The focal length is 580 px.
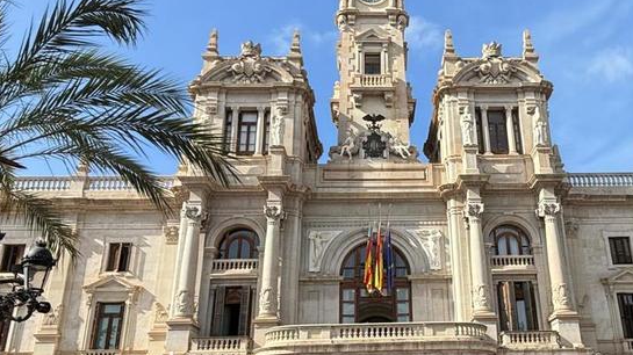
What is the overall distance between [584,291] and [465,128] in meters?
9.53

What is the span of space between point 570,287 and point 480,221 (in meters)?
4.88

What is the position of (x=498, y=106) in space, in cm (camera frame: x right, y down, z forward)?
(953, -364, 2874)

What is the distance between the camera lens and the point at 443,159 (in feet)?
91.0

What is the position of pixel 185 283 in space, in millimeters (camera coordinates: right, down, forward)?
(-5239, 4509, 24841)

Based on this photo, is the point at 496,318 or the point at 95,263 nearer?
the point at 496,318

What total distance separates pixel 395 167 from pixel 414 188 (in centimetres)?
158

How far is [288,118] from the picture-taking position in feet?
93.5

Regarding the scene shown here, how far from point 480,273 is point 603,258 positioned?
22.4 feet

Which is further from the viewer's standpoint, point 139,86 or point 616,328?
point 616,328

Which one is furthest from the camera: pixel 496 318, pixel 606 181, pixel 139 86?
pixel 606 181

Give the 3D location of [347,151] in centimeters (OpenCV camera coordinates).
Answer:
(183, -127, 2943)

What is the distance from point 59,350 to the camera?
25.7 metres

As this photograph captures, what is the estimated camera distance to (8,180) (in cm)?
1156

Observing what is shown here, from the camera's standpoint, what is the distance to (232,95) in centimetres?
2973

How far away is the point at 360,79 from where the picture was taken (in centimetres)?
3376

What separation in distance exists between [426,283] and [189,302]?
10124mm

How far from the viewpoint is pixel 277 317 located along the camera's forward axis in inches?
934

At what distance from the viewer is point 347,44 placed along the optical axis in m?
35.9

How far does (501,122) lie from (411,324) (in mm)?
12728

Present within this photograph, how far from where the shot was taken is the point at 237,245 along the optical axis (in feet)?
88.0

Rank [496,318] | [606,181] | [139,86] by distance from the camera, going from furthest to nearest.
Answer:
1. [606,181]
2. [496,318]
3. [139,86]

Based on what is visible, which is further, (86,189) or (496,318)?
(86,189)
